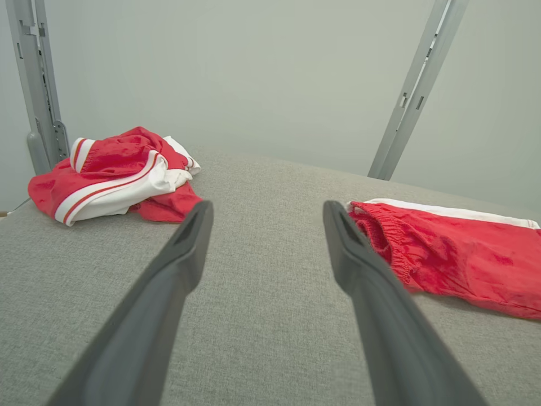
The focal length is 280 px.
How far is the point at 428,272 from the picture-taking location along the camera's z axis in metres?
0.28

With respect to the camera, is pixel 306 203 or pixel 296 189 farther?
pixel 296 189

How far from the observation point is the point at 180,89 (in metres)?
0.75

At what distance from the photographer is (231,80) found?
2.414 feet

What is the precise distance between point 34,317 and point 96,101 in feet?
2.55

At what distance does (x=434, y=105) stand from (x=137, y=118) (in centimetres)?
84.8

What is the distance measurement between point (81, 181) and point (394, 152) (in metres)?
0.80

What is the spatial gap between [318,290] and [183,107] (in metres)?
0.69

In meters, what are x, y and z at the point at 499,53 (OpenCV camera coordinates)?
(0.575, -0.375, 0.671)

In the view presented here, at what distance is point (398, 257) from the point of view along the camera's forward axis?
265 millimetres

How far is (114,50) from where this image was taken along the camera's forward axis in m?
0.70

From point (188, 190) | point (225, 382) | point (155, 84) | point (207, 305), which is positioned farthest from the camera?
point (155, 84)

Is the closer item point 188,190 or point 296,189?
point 188,190

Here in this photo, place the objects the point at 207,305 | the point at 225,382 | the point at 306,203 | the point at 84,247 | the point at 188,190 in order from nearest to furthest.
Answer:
1. the point at 225,382
2. the point at 207,305
3. the point at 84,247
4. the point at 188,190
5. the point at 306,203

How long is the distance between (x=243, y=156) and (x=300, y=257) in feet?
0.89

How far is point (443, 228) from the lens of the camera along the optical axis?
286 mm

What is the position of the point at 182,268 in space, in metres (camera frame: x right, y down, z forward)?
(-0.024, 0.018, 0.075)

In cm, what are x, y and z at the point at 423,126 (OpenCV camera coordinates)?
(43.3, -21.7, 78.0)

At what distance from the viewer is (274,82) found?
0.73 metres

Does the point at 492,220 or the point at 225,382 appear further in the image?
the point at 492,220

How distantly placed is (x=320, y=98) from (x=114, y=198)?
63.1cm

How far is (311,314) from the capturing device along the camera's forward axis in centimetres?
24.7

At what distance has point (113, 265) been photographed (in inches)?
9.84
